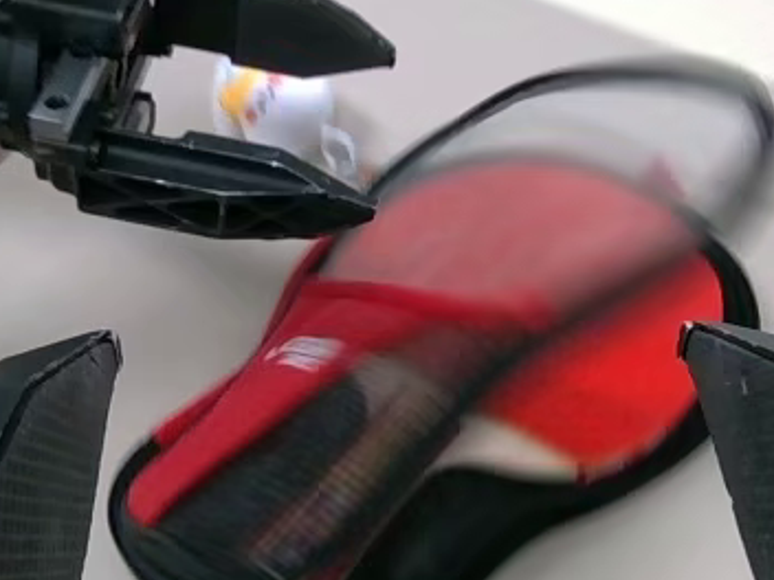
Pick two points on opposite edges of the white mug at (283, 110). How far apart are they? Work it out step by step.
Actual size: about 7.1 cm
Opposite edges: (214, 83), (353, 137)
Size in pixels = sqrt((353 - 214)^2 + (137 - 83)^2) = 149 px
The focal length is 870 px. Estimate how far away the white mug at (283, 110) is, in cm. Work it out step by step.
Distance = focal length * actual size / size in pixels = 870 * 7.1 / 149 = 41.5 cm
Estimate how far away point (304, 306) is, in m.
0.307
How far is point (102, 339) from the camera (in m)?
0.101
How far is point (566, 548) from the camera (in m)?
0.281
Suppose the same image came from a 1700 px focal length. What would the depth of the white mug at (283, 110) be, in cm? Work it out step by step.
Distance = focal length * actual size / size in pixels = 1700 * 7.1 / 149 = 81.0 cm
